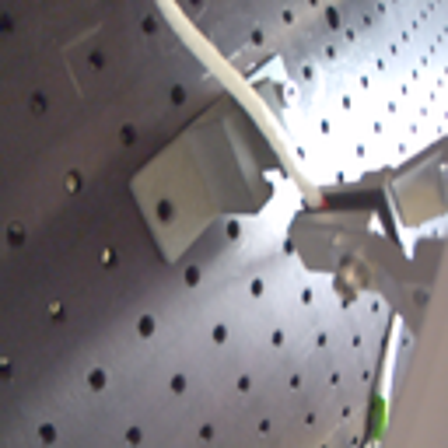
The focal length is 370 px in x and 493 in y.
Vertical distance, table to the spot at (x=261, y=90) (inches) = 1.1
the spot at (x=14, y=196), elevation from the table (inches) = 0.0
